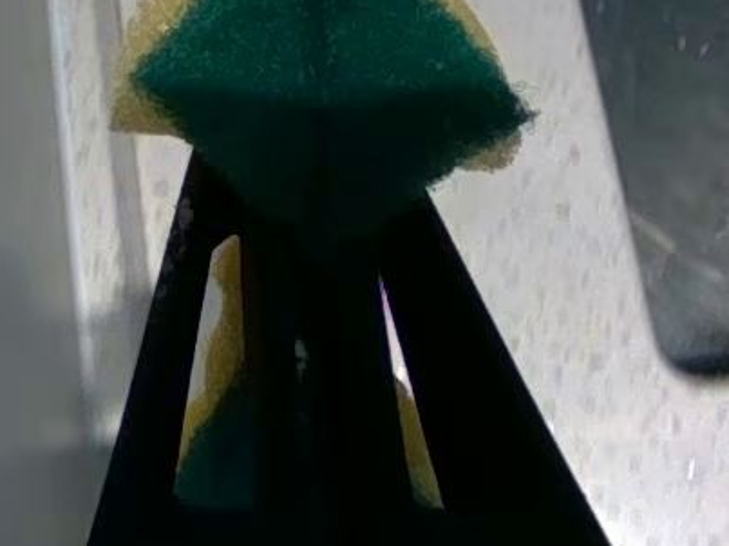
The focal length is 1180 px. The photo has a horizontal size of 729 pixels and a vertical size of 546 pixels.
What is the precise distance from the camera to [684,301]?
23.81 inches

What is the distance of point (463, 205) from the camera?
0.39 meters

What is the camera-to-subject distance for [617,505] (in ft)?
1.22

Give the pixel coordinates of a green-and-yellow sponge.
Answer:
(321, 64)

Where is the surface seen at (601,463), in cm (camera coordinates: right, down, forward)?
(7.0, 5.7, 37.5)

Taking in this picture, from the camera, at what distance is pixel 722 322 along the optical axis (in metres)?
0.60

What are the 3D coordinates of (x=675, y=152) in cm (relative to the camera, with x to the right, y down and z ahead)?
(15.5, -6.2, 62.3)

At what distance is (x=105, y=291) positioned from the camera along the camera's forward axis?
0.36 meters

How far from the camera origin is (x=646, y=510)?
37.2cm

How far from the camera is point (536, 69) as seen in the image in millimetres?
398

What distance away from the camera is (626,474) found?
1.227 ft
